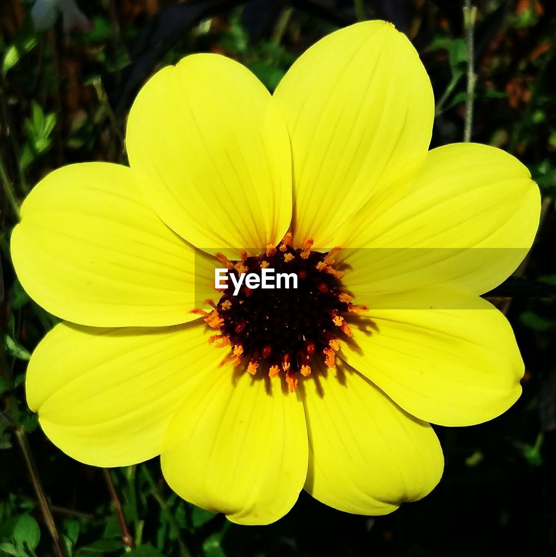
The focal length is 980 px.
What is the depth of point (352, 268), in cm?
14.6
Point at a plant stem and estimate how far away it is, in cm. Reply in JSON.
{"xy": [40, 491], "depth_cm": 14.4}
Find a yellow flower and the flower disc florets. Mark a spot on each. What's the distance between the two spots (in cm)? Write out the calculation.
Yellow flower: at (280, 344), depth: about 15.0 cm
Flower disc florets: at (284, 313), depth: about 15.2 cm
Gap in the image plane: about 0.5 cm
Depth gap = 15.2 - 15.0 = 0.2 cm
Straight-line distance = sqrt(gap in the image plane^2 + depth gap^2) = sqrt(0.5^2 + 0.2^2) = 0.5 cm
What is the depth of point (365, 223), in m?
0.141
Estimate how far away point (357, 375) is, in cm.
14.8
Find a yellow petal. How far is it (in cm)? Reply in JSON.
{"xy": [353, 125], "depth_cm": 13.8}
